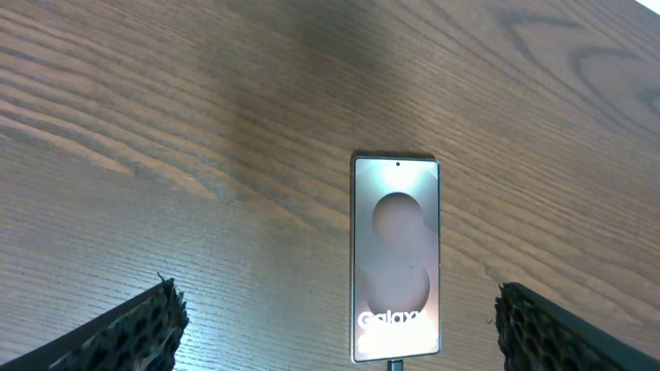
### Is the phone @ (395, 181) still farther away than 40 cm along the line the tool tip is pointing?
No.

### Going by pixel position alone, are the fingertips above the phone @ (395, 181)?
No.

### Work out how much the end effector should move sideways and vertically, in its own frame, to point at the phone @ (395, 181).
5 cm right, 4 cm down.

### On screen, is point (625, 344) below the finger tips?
Yes.

